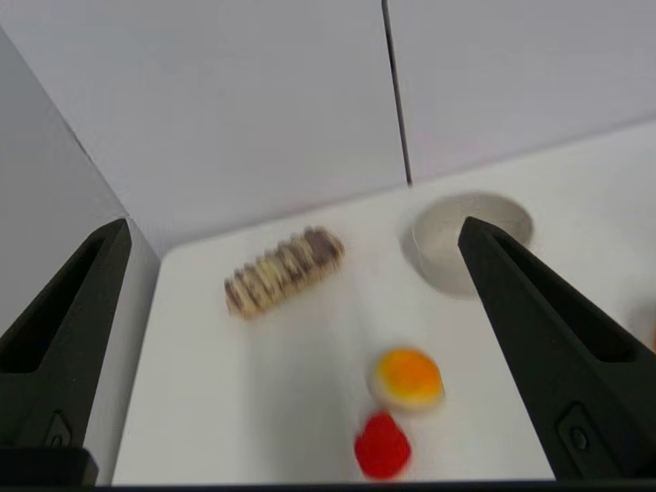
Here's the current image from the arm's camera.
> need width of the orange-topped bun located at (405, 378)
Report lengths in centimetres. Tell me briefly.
5.8 centimetres, roughly.
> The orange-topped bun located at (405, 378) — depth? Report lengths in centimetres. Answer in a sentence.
It's roughly 37.5 centimetres from the lens.
